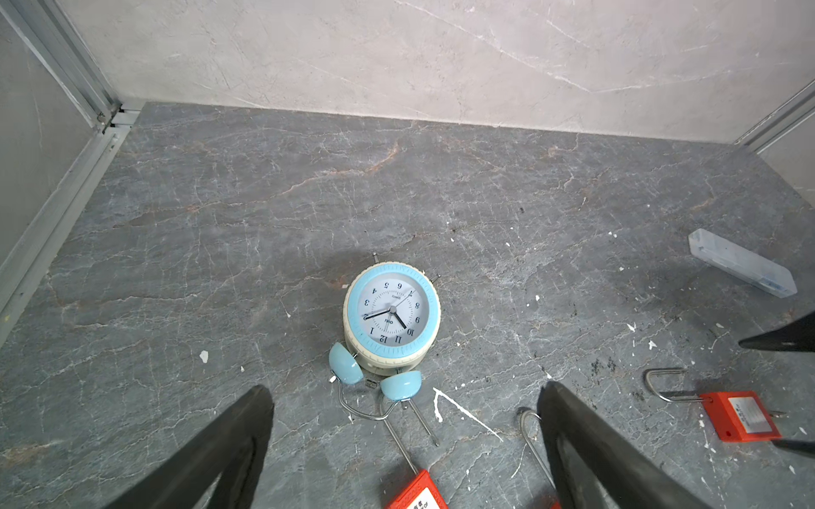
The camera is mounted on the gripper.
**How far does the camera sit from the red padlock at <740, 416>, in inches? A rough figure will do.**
11 in

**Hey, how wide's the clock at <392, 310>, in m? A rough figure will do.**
0.08 m

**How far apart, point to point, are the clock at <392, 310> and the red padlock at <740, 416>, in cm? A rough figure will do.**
34 cm

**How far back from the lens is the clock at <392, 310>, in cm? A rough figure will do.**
24 cm

